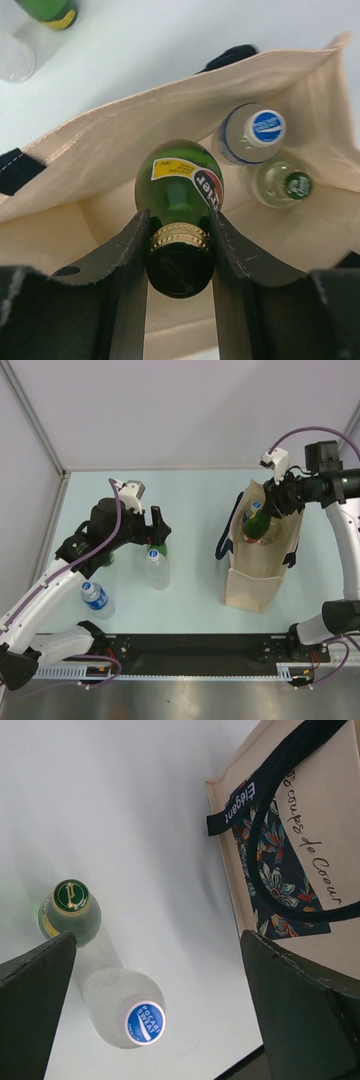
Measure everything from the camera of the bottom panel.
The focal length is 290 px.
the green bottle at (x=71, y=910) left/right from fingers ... left by 6.4 cm
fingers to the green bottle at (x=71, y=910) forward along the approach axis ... 5.2 cm
